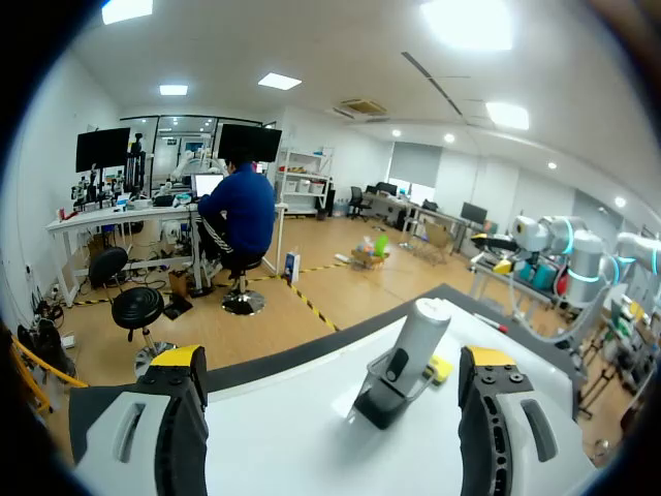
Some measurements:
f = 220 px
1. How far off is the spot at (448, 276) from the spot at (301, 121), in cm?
435.7 cm
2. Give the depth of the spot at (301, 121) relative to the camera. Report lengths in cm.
421.5 cm
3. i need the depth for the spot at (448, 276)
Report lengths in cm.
311.3 cm
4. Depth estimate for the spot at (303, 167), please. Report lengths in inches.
183.9 in
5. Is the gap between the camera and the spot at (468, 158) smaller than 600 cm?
yes
